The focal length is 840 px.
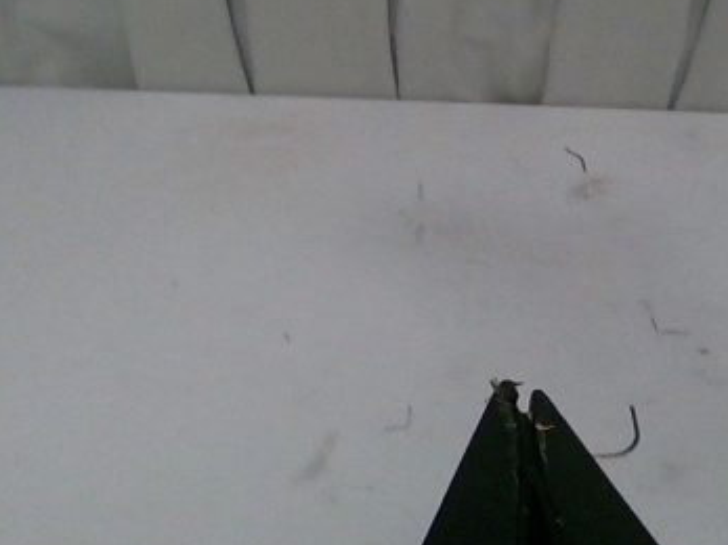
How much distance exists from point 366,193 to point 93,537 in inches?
11.59

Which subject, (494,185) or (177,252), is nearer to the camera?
(177,252)

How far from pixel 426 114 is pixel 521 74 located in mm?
84

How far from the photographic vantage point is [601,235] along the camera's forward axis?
1.782 feet

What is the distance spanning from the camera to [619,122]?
0.663 meters

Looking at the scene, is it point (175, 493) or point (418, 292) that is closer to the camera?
point (175, 493)

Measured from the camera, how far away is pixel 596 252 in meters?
0.529

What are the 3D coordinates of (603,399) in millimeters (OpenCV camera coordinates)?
(124, 65, 429)

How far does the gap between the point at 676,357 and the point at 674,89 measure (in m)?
0.303

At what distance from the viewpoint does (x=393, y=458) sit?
40.4 centimetres

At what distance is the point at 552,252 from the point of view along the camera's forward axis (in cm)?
53.1

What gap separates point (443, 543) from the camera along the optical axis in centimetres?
7.4

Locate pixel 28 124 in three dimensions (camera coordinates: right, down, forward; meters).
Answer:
(-0.264, -0.118, 0.677)

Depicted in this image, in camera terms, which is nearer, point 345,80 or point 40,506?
point 40,506

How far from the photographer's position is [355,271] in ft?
1.708

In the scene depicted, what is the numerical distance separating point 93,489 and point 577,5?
0.465 metres

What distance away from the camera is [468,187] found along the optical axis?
0.592 m

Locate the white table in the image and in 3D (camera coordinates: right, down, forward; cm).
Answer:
(137, 325), at (-12.7, 2.9, 48.6)
